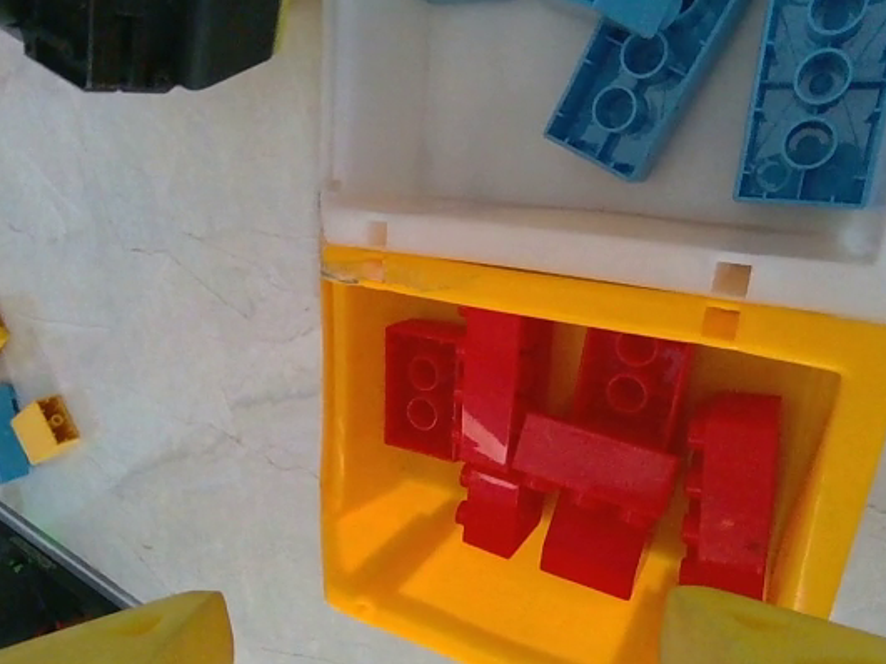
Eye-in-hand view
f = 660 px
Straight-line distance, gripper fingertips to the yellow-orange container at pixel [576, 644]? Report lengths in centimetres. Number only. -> 11.7
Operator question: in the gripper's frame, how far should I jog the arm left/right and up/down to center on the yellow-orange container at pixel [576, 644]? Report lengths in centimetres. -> right 4.1 and down 8.4
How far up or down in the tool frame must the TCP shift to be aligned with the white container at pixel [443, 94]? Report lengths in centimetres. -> up 5.9
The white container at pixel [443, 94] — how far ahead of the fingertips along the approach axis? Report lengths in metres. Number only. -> 0.193
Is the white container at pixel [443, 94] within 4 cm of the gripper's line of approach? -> no
